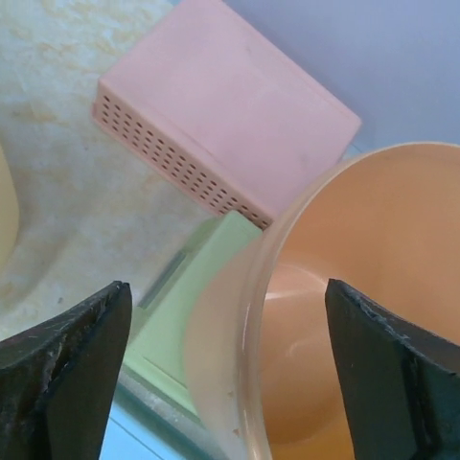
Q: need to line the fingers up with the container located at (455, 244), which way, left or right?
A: right
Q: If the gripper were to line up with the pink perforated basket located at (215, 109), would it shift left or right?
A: left
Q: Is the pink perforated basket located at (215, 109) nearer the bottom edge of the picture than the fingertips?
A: no
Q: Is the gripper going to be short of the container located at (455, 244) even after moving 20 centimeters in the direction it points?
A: no
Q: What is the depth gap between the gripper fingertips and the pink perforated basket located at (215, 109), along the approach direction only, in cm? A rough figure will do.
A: around 33 centimeters
